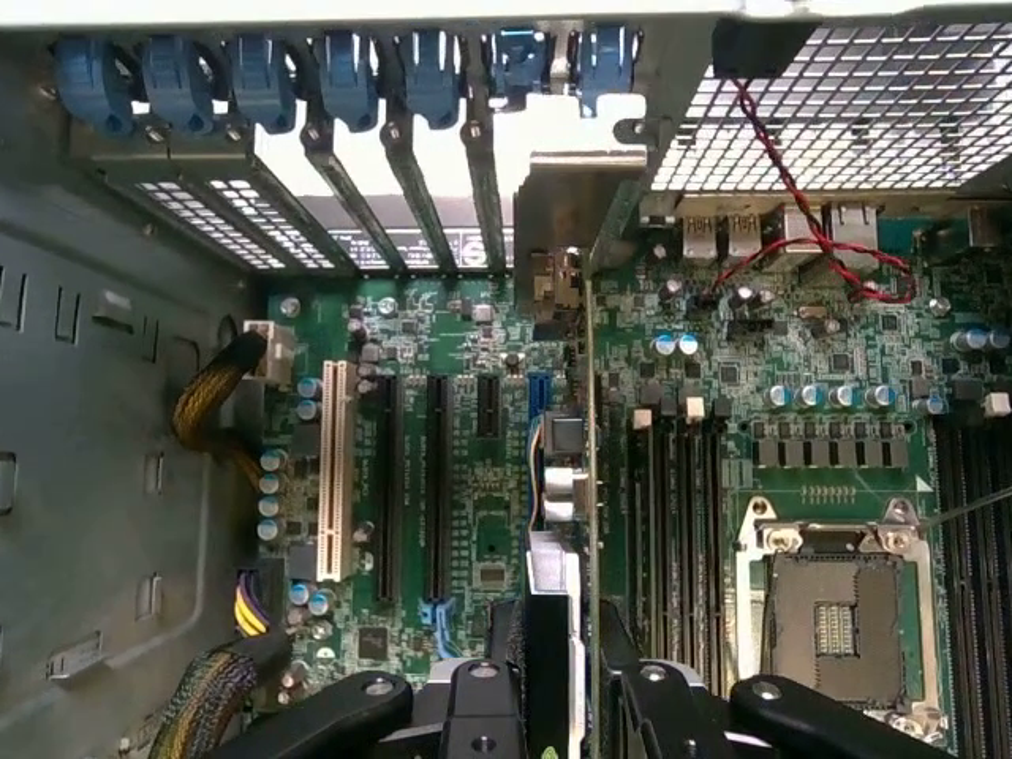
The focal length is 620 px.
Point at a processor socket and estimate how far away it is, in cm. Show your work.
Position in the image: (830, 607)
Edge pixels: (734, 616), (935, 619)
Span in the image = sqrt((935 - 734)^2 + (619 - 616)^2) = 201 px
Physical span ≈ 7.8 cm
Depth = focal length * physical span / span in the image = 620 * 7.8 / 201 = 24.1 cm
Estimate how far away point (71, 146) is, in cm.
15.8
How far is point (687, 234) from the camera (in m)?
0.247
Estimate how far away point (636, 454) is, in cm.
25.1
